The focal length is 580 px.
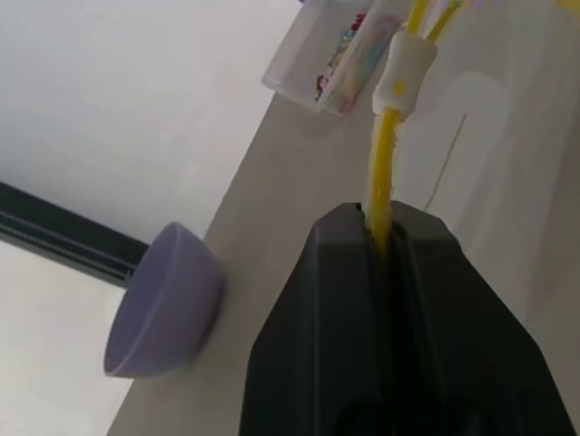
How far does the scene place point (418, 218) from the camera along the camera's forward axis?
86 mm

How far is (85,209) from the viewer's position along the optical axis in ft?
2.796

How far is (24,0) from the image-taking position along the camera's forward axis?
0.750 meters

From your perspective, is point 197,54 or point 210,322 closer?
point 210,322

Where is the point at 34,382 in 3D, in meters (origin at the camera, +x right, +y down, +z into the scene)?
(-0.367, 0.236, 0.860)

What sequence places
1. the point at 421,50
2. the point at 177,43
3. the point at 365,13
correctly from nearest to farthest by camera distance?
1. the point at 421,50
2. the point at 365,13
3. the point at 177,43

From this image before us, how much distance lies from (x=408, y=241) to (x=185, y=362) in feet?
1.507

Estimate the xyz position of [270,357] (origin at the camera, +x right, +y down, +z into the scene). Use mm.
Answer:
(-2, 16, 67)

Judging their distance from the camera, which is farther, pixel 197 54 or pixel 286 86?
pixel 197 54

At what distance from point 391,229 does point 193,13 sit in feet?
2.605

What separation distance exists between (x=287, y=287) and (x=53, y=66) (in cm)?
80.9

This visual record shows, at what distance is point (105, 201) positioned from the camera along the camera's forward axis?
0.855 metres

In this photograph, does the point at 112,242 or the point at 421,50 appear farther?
the point at 112,242

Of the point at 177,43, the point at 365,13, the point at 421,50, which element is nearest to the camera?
the point at 421,50

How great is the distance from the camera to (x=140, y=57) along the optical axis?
31.84 inches

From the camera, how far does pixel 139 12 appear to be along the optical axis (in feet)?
2.584

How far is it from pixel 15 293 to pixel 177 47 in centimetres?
41.6

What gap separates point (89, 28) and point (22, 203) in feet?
0.859

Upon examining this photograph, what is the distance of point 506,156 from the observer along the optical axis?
240 mm

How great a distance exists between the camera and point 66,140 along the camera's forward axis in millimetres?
821

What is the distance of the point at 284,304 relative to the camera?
0.074 meters

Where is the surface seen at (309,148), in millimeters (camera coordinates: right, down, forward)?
(16, -58, 471)
